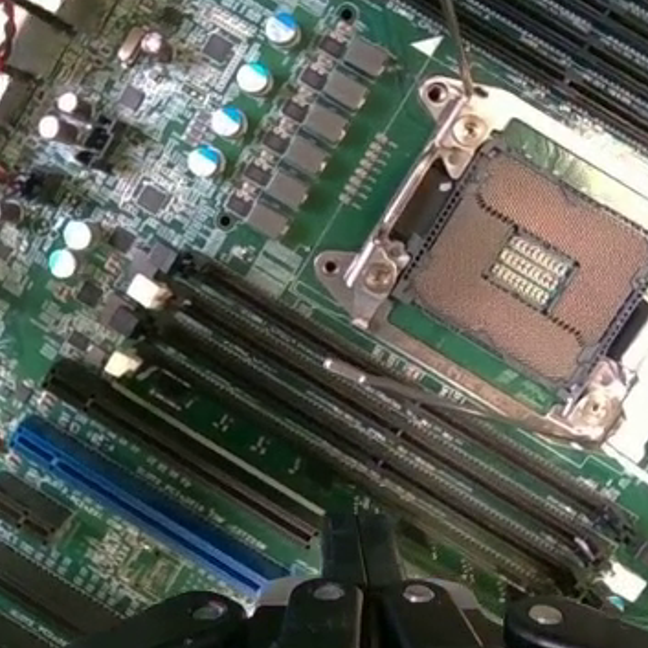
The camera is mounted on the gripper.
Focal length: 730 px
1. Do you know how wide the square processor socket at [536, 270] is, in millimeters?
58
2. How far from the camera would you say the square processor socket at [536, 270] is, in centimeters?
20
